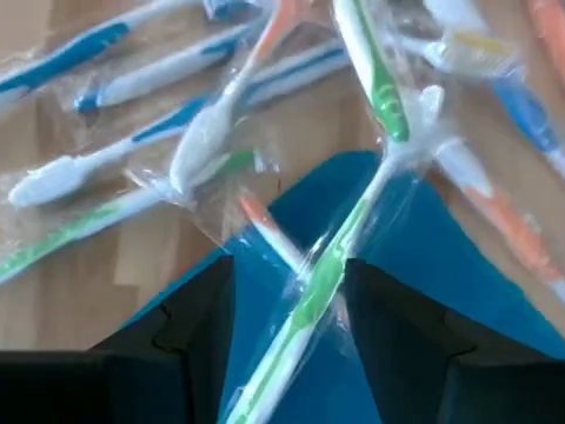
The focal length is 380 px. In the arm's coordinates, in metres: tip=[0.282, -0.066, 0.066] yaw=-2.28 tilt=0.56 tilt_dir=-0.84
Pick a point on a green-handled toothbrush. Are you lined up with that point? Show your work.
Green-handled toothbrush: at (330, 265)
Going straight down, the gripper lands at: (269, 285)
Error right in the picture ≈ 0.023 m
Error up in the picture ≈ 0.007 m
Picture right, in the arm's axes = (cos(yaw), sin(yaw)) = (cos(-2.28), sin(-2.28)) = (-0.651, -0.759)
Picture up, in the arm's axes = (-sin(yaw), cos(yaw)) = (0.759, -0.651)
Move = error right × picture right + error up × picture up = 0.023 × (-0.651, -0.759) + 0.007 × (0.759, -0.651) = (-0.010, -0.022) m
Target = tip + move = (0.282, -0.066) + (-0.010, -0.022) = (0.272, -0.088) m
Length of the move = √((-0.010)² + (-0.022)²) = 0.024 m
Lined up (within 0.02 m)? 0.024 ≥ 0.02, so no
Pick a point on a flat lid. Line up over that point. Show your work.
Flat lid: at (441, 257)
Going straight down, the gripper lands at: (269, 285)
Error right in the picture ≈ 0.078 m
Error up in the picture ≈ 0.013 m
Picture right, in the arm's axes = (cos(yaw), sin(yaw)) = (cos(-2.28), sin(-2.28)) = (-0.651, -0.759)
Picture up, in the arm's axes = (-sin(yaw), cos(yaw)) = (0.759, -0.651)
Move = error right × picture right + error up × picture up = 0.078 × (-0.651, -0.759) + 0.013 × (0.759, -0.651) = (-0.041, -0.068) m
Target = tip + move = (0.282, -0.066) + (-0.041, -0.068) = (0.241, -0.134) m
Length of the move = √((-0.041)² + (-0.068)²) = 0.079 m
Lined up before moving (within 0.02 m)? 0.079 ≥ 0.02, so no
